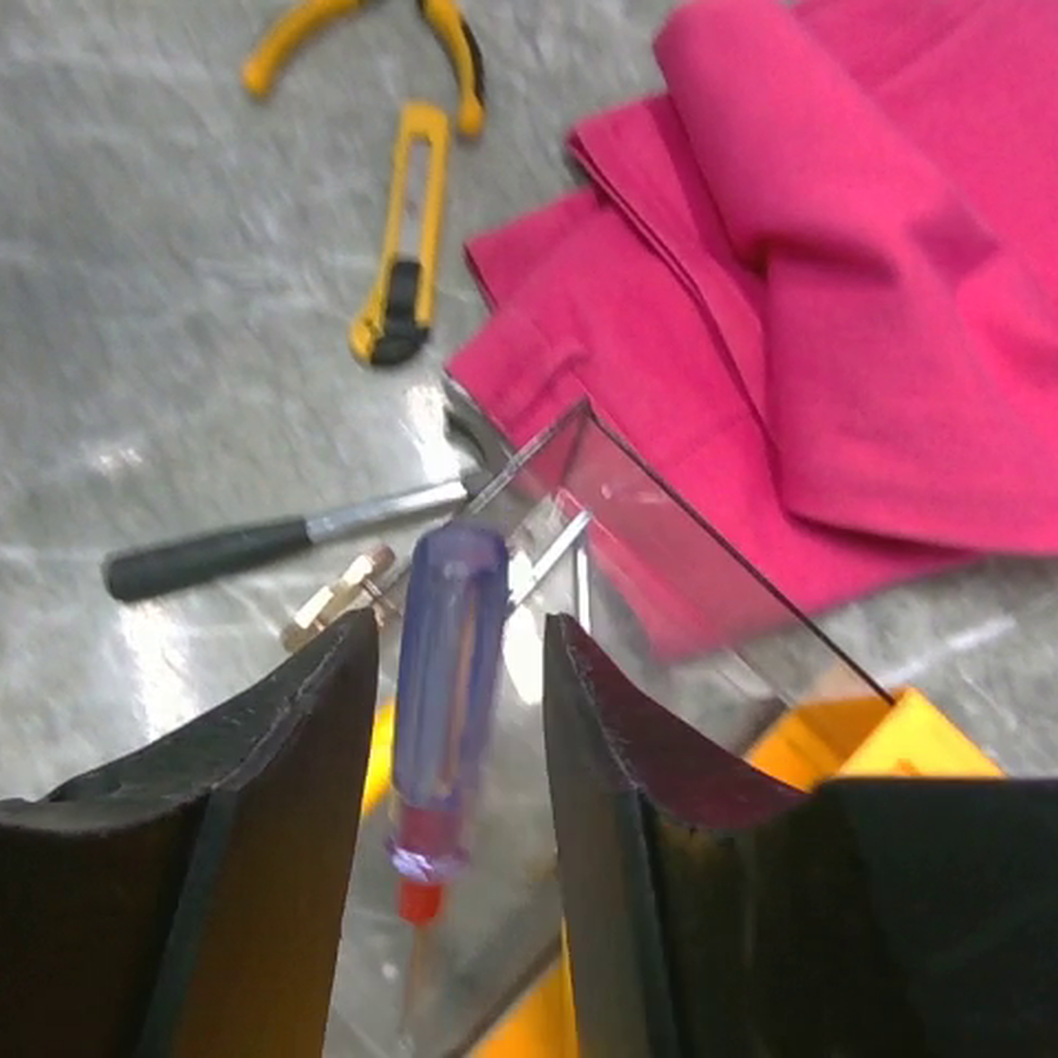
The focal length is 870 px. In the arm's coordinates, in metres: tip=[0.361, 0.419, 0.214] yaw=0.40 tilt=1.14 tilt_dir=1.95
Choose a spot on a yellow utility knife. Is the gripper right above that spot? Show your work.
Yellow utility knife: pixel (393, 320)
Where the gripper would land: (455, 631)
Gap right in the picture ≈ -0.028 m
Gap up in the picture ≈ 0.157 m
Picture right, in the arm's axes = (cos(yaw), sin(yaw)) = (cos(0.40), sin(0.40)) = (0.921, 0.389)
Picture up, in the arm's axes = (-sin(yaw), cos(yaw)) = (-0.389, 0.921)
Move = gap right * picture right + gap up * picture up = -0.028 * (0.921, 0.389) + 0.157 * (-0.389, 0.921) = (-0.087, 0.134) m
Goal = tip + move = (0.361, 0.419) + (-0.087, 0.134) = (0.274, 0.553) m
Length of the move = sqrt((-0.087)^2 + 0.134^2) = 0.160 m
Lined up (within 0.02 m)? 0.160 >= 0.02, so no
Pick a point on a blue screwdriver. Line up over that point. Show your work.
Blue screwdriver: pixel (457, 594)
Where the gripper would land: (455, 631)
Gap right in the picture ≈ -0.001 m
Gap up in the picture ≈ 0.004 m
Picture right, in the arm's axes = (cos(yaw), sin(yaw)) = (cos(0.40), sin(0.40)) = (0.921, 0.389)
Picture up, in the arm's axes = (-sin(yaw), cos(yaw)) = (-0.389, 0.921)
Move = gap right * picture right + gap up * picture up = -0.001 * (0.921, 0.389) + 0.004 * (-0.389, 0.921) = (-0.002, 0.003) m
Goal = tip + move = (0.361, 0.419) + (-0.002, 0.003) = (0.359, 0.422) m
Length of the move = sqrt((-0.002)^2 + 0.003^2) = 0.004 m
Lined up to begin with (within 0.02 m)? 0.004 < 0.02, so yes
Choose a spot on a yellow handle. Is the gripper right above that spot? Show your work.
Yellow handle: pixel (272, 65)
Where the gripper would land: (455, 631)
Gap right in the picture ≈ -0.088 m
Gap up in the picture ≈ 0.287 m
Picture right, in the arm's axes = (cos(yaw), sin(yaw)) = (cos(0.40), sin(0.40)) = (0.921, 0.389)
Picture up, in the arm's axes = (-sin(yaw), cos(yaw)) = (-0.389, 0.921)
Move = gap right * picture right + gap up * picture up = -0.088 * (0.921, 0.389) + 0.287 * (-0.389, 0.921) = (-0.193, 0.230) m
Goal = tip + move = (0.361, 0.419) + (-0.193, 0.230) = (0.168, 0.649) m
Length of the move = sqrt((-0.193)^2 + 0.230^2) = 0.300 m
Lined up (within 0.02 m)? 0.300 >= 0.02, so no
